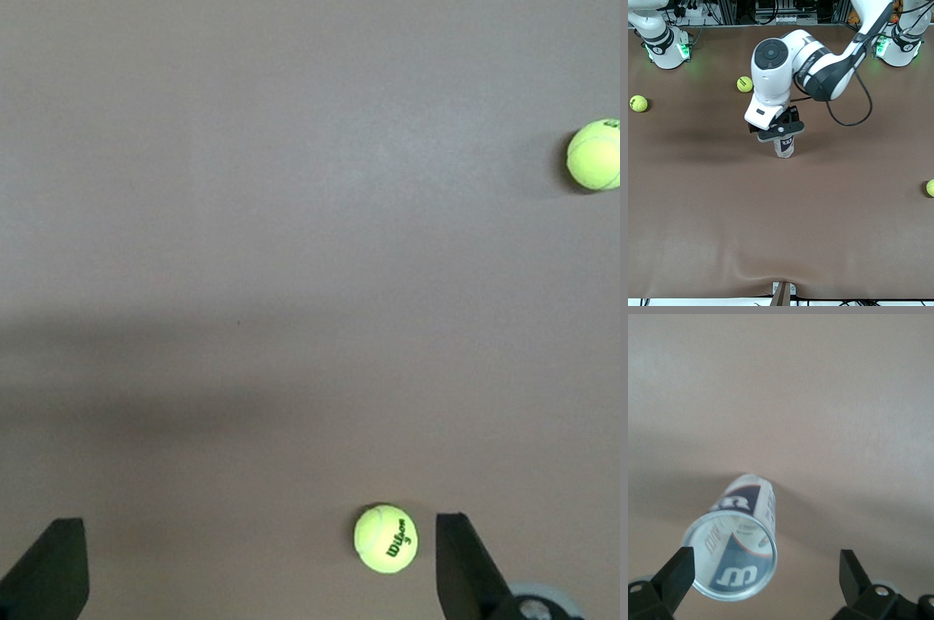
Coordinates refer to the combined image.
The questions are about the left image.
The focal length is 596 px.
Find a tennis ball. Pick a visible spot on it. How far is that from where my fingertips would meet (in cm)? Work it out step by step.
Where the fingertips would meet: at (262, 524), depth ≈ 16.4 cm
Tennis ball: at (385, 537), depth ≈ 62.5 cm
Ahead = object depth − fingertip depth = 62.5 − 16.4 = 46.1 cm
Right of the fingertips ≈ 10.0 cm
Down from the fingertips ≈ 18.3 cm
Straight-line distance = √(ahead² + right² + down²) = √(46.1² + 10.0² + 18.3²) = 50.6 cm
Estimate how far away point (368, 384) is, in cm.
65.6
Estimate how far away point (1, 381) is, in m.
0.669
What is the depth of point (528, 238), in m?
0.626
